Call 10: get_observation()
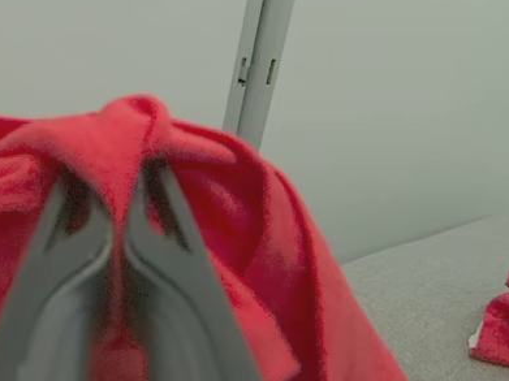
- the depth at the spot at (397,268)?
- Maybe 68.4 centimetres.
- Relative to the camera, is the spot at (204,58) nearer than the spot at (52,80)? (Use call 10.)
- no
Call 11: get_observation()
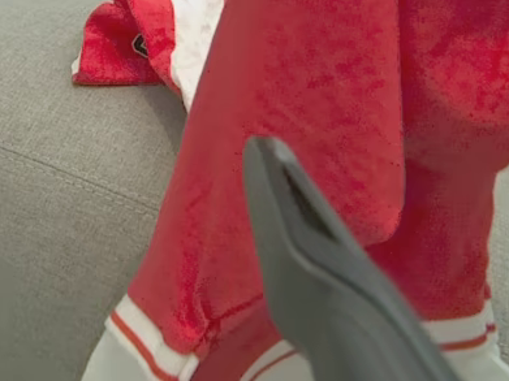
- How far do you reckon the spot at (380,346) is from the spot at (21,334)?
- About 34.2 centimetres apart.
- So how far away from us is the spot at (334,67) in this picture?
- Around 17.9 centimetres.
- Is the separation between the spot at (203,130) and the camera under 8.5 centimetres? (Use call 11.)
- no
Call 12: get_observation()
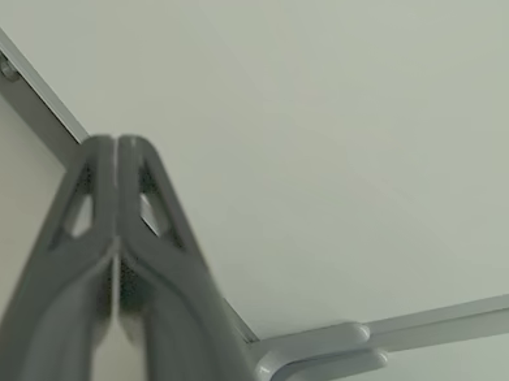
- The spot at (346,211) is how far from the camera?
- About 80.5 centimetres from the camera.
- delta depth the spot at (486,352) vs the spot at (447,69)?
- Looks like 31.5 centimetres.
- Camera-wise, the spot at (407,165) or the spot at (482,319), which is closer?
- Pretty sure it's the spot at (407,165).
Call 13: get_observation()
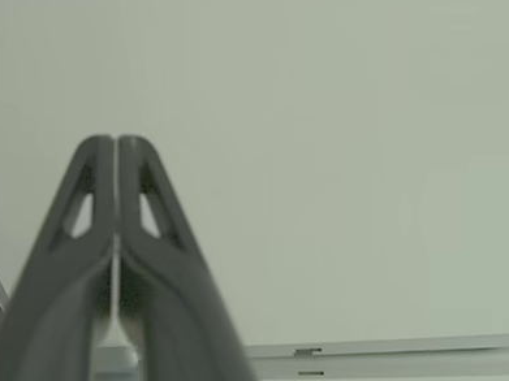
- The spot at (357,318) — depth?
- Roughly 87.0 centimetres from the viewpoint.
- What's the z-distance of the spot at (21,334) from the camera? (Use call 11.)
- I'd estimate 37.2 centimetres.
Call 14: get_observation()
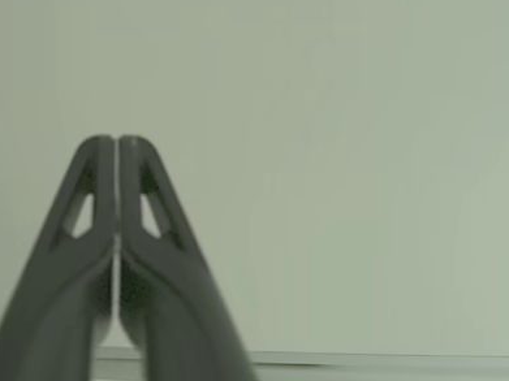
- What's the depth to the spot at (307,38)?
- 61.2 centimetres, roughly.
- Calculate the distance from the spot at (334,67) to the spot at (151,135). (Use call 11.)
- Around 21.9 centimetres, point to point.
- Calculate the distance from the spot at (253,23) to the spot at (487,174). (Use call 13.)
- 29.4 centimetres
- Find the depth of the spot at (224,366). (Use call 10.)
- 6.7 centimetres or so.
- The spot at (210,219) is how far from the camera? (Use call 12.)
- The camera is 82.4 centimetres from the spot at (210,219).
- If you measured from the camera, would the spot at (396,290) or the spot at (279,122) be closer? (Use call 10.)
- The spot at (396,290) sits closer.
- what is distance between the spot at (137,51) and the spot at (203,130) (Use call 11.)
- My estimate is 23.2 centimetres.
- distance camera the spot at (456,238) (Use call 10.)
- Roughly 80.0 centimetres.
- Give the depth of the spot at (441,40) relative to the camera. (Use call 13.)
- I'd estimate 61.7 centimetres.
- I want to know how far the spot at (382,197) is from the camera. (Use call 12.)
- The camera is 78.7 centimetres from the spot at (382,197).
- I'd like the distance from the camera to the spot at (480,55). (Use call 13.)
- About 62.6 centimetres from the camera.
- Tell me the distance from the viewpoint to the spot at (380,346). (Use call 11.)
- Looks like 7.4 centimetres.
